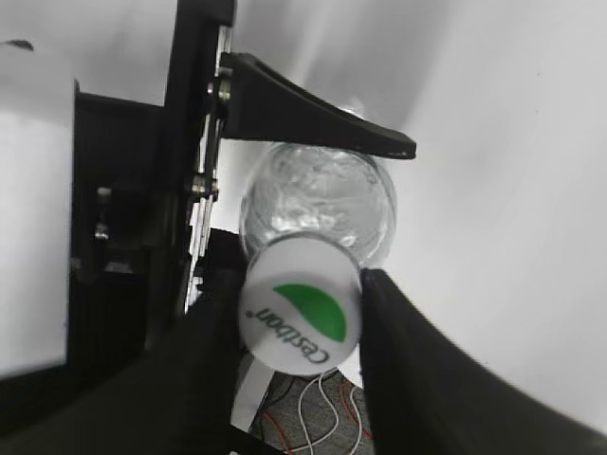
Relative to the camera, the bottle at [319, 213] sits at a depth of sixteen centimetres.
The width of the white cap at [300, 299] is three centimetres.
